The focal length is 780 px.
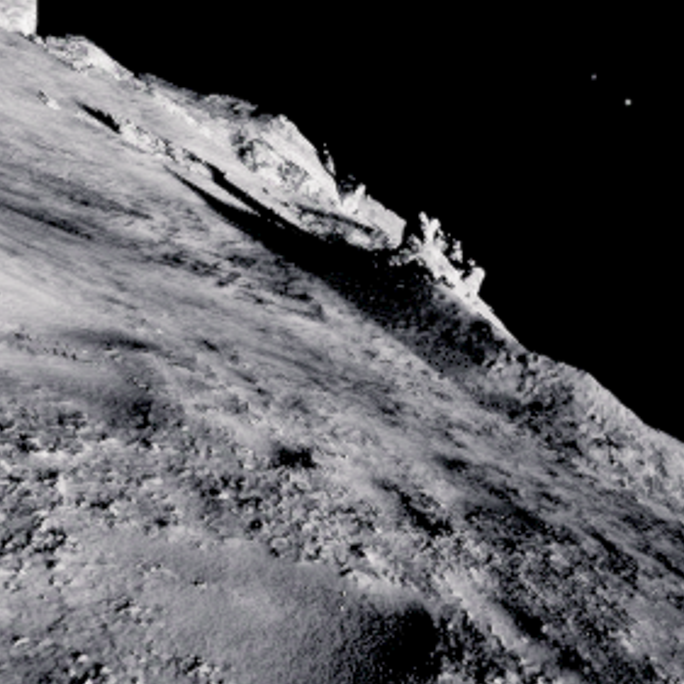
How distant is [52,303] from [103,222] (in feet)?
53.1

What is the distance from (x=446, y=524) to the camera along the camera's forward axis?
5.90m

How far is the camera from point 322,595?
3.54 m

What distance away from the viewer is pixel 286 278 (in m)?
28.5

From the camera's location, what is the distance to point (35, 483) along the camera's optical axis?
3.58 m

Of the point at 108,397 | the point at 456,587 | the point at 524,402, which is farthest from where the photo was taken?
the point at 524,402

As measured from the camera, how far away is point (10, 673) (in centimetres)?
233

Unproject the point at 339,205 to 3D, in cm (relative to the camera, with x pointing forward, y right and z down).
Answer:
(5708, 28, -949)

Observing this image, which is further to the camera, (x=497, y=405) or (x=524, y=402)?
(x=524, y=402)

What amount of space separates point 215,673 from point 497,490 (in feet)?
19.9

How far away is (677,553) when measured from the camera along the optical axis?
972cm

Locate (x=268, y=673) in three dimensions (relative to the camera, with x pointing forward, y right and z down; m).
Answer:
(2.78, -0.24, 1.19)

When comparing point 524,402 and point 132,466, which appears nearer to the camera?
point 132,466

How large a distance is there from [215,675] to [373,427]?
614cm

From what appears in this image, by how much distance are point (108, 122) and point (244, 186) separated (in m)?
9.38

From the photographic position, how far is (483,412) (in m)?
19.7

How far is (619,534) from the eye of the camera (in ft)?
29.8

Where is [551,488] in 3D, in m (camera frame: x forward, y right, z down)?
(10.90, 3.09, 2.16)

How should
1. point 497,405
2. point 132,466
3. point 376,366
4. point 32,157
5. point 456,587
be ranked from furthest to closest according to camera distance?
point 32,157 > point 497,405 > point 376,366 > point 456,587 > point 132,466

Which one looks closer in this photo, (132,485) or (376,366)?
(132,485)

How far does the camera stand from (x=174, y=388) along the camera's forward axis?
19.5 ft

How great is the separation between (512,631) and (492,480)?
4807 millimetres

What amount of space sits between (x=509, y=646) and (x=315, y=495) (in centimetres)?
159
